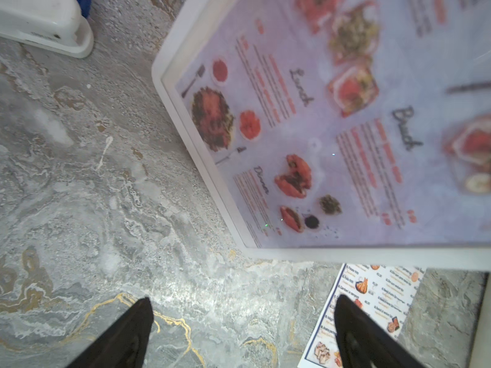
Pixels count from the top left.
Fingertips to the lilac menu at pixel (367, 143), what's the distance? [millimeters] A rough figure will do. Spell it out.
eighty-eight millimetres
